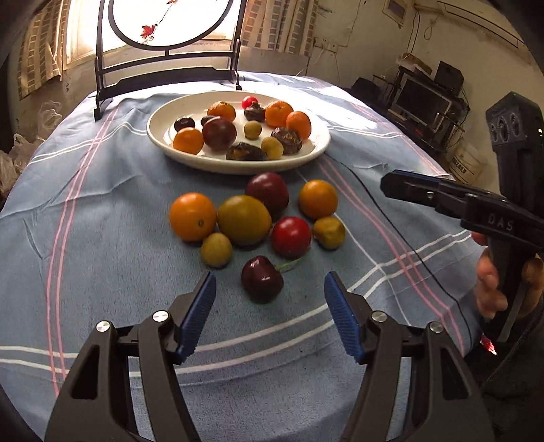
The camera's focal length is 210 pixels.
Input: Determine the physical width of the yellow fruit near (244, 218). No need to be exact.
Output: 0.04 metres.
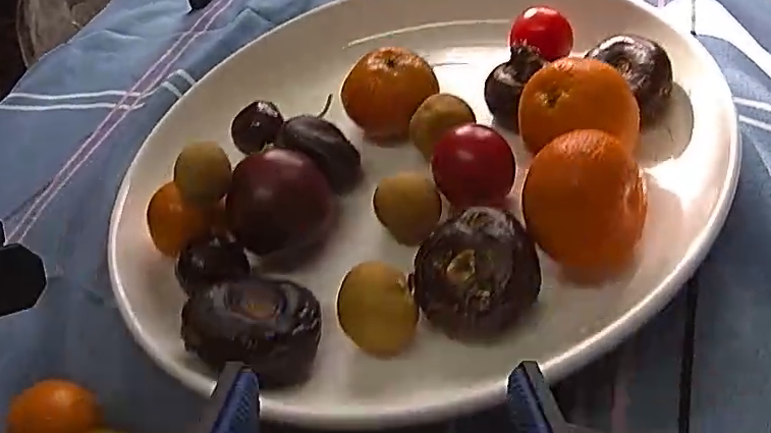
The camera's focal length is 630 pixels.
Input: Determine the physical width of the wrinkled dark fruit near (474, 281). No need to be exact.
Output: 0.04 metres.
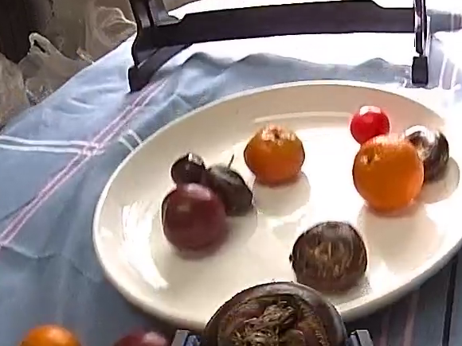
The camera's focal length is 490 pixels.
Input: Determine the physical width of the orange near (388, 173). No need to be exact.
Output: 0.04 metres.
